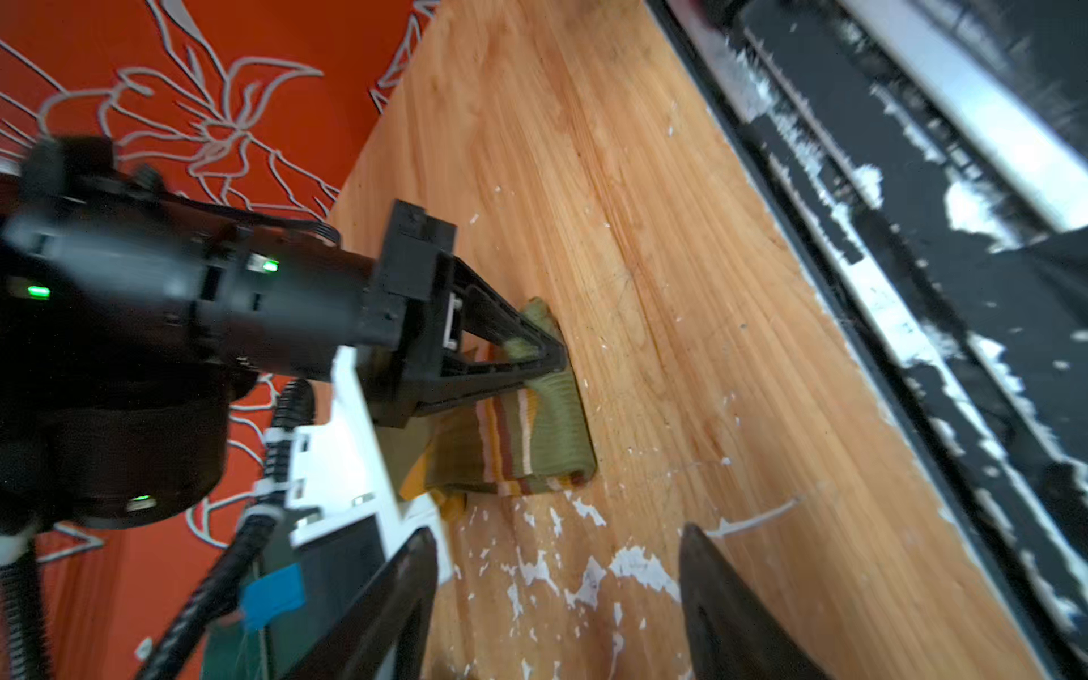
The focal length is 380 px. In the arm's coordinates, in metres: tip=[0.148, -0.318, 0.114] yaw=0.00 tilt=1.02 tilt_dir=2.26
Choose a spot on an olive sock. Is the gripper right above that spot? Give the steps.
Olive sock: at (530, 435)
Where the gripper would land: (711, 500)
Offset right in the picture ≈ -0.097 m
Offset up in the picture ≈ 0.025 m
Picture right, in the arm's axes = (cos(yaw), sin(yaw)) = (cos(0.00), sin(0.00)) = (1.000, 0.000)
Picture up, in the arm's axes = (-sin(yaw), cos(yaw)) = (0.000, 1.000)
Move = offset right × picture right + offset up × picture up = -0.097 × (1.000, 0.000) + 0.025 × (0.000, 1.000) = (-0.097, 0.025) m
New position = tip + move = (0.148, -0.318) + (-0.097, 0.025) = (0.051, -0.293) m
Length of the move = √((-0.097)² + 0.025²) = 0.100 m
Lined up (within 0.02 m)? 0.100 ≥ 0.02, so no
